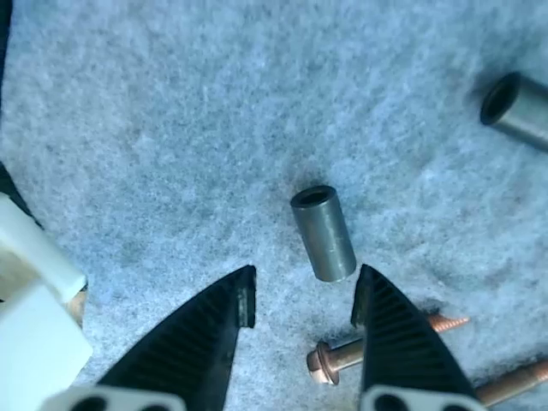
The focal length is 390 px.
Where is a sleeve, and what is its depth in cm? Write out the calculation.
Location: (324, 233)
Opposite edges: (310, 188), (338, 280)
Span in pixels = √((338 − 310)² + (280 − 188)²) = 96 px
Real span ≈ 3.8 cm
Depth = focal length × real span / span in pixels = 390 × 3.8 / 96 = 15.4 cm
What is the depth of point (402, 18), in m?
0.122
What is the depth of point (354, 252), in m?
0.160
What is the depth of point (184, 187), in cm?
15.4
